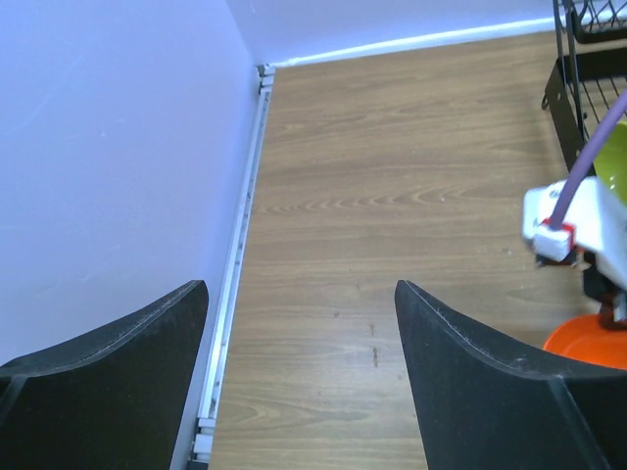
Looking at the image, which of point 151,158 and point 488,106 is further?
point 488,106

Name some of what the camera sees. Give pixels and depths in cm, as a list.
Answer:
- metal rail (239, 256): 58.6 cm

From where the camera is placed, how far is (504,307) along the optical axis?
455mm

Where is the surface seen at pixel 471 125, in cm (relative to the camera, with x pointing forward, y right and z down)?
(58.0, 23.7, -17.3)

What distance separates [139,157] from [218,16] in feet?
1.115

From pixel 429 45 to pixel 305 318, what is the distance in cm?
52.7

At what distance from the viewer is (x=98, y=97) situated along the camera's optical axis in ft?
1.237

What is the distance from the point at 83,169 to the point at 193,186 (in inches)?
7.28

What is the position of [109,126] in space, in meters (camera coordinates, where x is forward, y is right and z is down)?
(0.390, -0.212, -0.116)

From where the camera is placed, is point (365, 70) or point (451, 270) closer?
point (451, 270)

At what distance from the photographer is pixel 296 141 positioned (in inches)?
25.56

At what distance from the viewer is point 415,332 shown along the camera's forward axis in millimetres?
120

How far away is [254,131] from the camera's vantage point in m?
0.694

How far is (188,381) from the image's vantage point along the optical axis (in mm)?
128

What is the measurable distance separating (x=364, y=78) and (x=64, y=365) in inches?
27.28

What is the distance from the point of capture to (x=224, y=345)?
0.528m

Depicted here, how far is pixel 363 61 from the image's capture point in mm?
697

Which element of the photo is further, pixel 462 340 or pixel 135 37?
pixel 135 37
